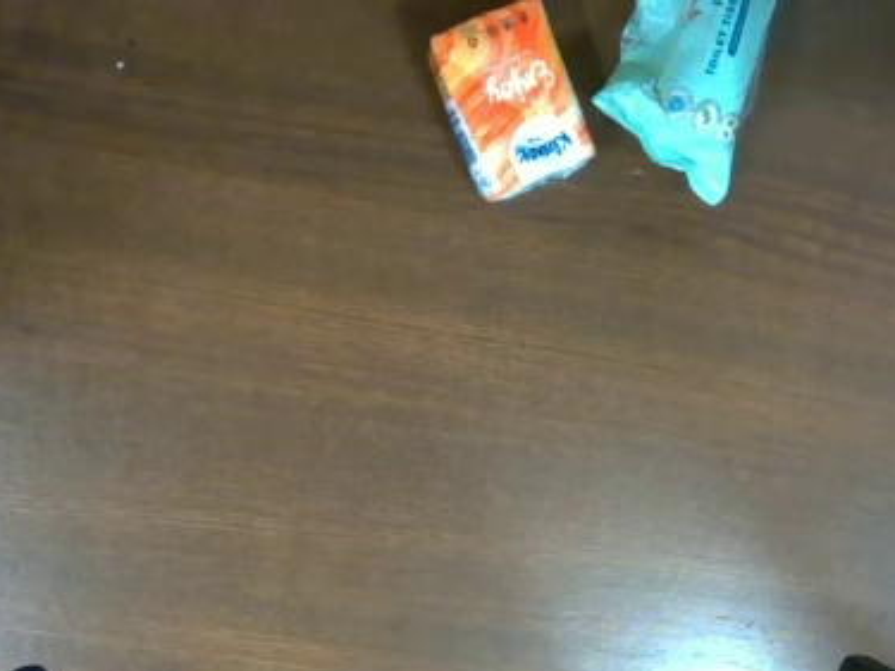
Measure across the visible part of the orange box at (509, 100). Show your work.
Physical size: about 5.4 cm
Edge pixels: (453, 121), (567, 79)
Size in the image = sqrt((567 - 453)^2 + (121 - 79)^2) = 121 px
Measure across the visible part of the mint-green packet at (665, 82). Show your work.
Physical size: about 6.1 cm
Edge pixels: (617, 70), (749, 104)
Size in the image = sqrt((749 - 617)^2 + (104 - 70)^2) = 136 px
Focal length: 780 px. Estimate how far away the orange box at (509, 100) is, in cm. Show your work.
Depth = focal length * physical size / size in the image = 780 * 5.4 / 121 = 34.8 cm
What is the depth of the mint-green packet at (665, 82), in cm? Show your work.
Depth = focal length * physical size / size in the image = 780 * 6.1 / 136 = 35.0 cm
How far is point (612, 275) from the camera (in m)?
0.390
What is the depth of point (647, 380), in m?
0.399
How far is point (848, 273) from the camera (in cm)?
40.9
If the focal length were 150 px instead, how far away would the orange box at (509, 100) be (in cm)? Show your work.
Depth = focal length * physical size / size in the image = 150 * 5.4 / 121 = 6.7 cm
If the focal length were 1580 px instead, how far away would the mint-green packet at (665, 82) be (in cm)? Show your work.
Depth = focal length * physical size / size in the image = 1580 * 6.1 / 136 = 70.9 cm
